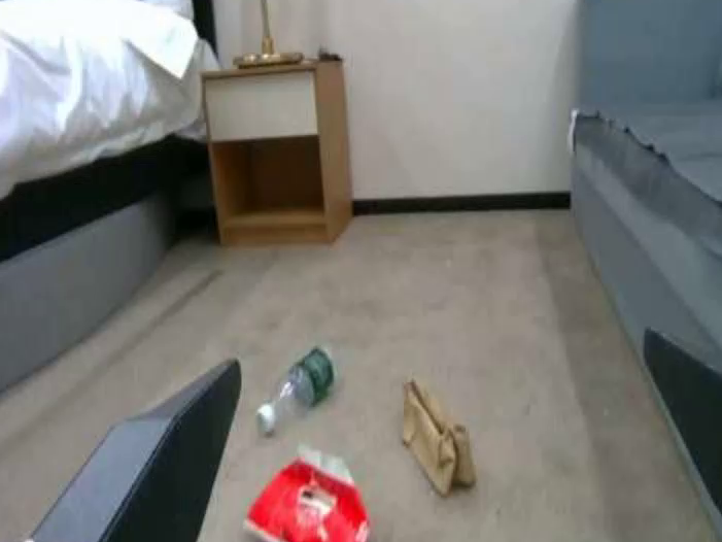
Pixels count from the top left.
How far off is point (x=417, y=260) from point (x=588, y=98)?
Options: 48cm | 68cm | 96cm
68cm
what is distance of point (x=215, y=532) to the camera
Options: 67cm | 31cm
67cm
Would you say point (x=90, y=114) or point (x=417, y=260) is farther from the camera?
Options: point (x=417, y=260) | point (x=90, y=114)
point (x=417, y=260)
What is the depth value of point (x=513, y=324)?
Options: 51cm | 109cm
109cm
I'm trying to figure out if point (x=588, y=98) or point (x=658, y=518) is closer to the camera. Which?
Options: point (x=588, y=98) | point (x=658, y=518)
point (x=658, y=518)
